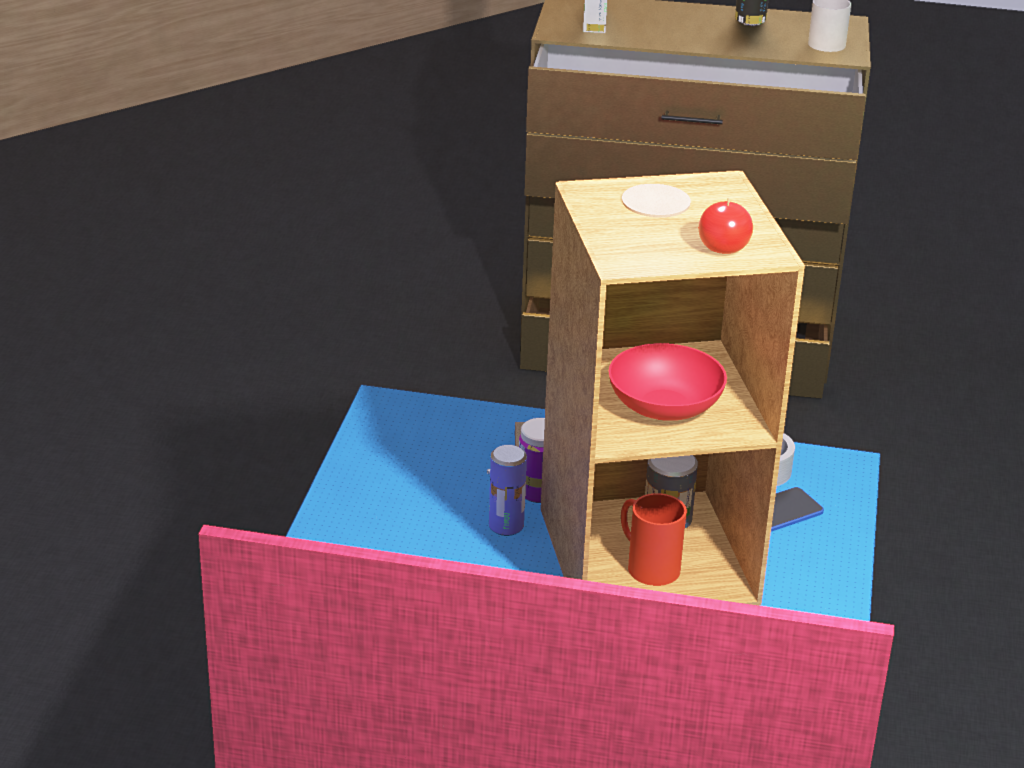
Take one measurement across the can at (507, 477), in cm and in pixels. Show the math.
Actual size ≈ 14.1 cm
Edges: (506, 535), (508, 445)
Size in pixels = √((508 − 506)² + (535 − 445)²) = 90 px
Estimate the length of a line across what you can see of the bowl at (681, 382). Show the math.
Actual size ≈ 15.9 cm
Edges: (610, 382), (725, 382)
Size in pixels = 725 − 610 = 115 px
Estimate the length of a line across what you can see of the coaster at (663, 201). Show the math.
Actual size ≈ 9.1 cm
Edges: (622, 201), (689, 201)
Size in pixels = 689 − 622 = 67 px
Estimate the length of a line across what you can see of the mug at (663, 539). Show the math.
Actual size ≈ 7.9 cm
Edges: (628, 539), (683, 539)
Size in pixels = 683 − 628 = 55 px
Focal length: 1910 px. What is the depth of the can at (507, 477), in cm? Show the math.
Depth = focal length × actual size ÷ size in pixels = 1910 × 14.1 ÷ 90 = 299.2 cm
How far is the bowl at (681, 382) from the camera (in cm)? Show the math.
Depth = focal length × actual size ÷ size in pixels = 1910 × 15.9 ÷ 115 = 264.1 cm
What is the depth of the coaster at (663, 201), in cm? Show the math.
Depth = focal length × actual size ÷ size in pixels = 1910 × 9.1 ÷ 67 = 259.4 cm
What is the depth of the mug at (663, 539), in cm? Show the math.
Depth = focal length × actual size ÷ size in pixels = 1910 × 7.9 ÷ 55 = 274.3 cm
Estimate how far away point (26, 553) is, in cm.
411.0
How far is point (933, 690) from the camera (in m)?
3.822
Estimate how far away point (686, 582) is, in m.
2.765
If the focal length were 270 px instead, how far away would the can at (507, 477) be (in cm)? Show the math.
Depth = focal length × actual size ÷ size in pixels = 270 × 14.1 ÷ 90 = 42.3 cm
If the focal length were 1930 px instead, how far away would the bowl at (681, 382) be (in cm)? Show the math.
Depth = focal length × actual size ÷ size in pixels = 1930 × 15.9 ÷ 115 = 266.8 cm
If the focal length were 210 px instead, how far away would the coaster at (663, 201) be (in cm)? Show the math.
Depth = focal length × actual size ÷ size in pixels = 210 × 9.1 ÷ 67 = 28.5 cm
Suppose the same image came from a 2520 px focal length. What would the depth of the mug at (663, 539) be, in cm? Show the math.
Depth = focal length × actual size ÷ size in pixels = 2520 × 7.9 ÷ 55 = 362.0 cm
